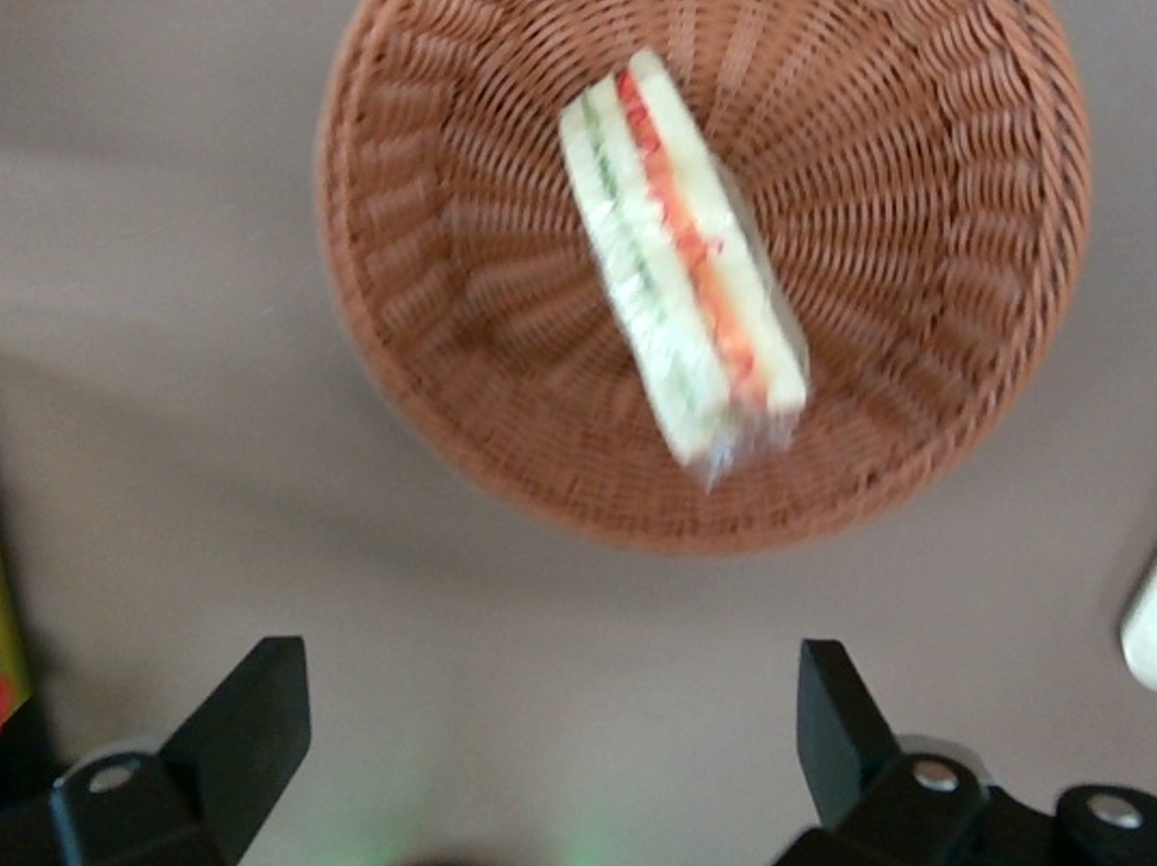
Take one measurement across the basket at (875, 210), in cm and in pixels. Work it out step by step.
Physical size ~ 28.7 cm
Opposite edges: (322, 203), (1086, 203)
Apparent size = 1086 - 322 = 764 px
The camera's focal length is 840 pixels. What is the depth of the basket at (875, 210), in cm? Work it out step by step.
Distance = focal length * physical size / apparent size = 840 * 28.7 / 764 = 31.6 cm
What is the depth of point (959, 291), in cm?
35.1
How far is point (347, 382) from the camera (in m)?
0.428
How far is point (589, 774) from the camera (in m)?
0.543
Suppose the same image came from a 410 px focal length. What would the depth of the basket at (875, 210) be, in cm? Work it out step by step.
Distance = focal length * physical size / apparent size = 410 * 28.7 / 764 = 15.4 cm
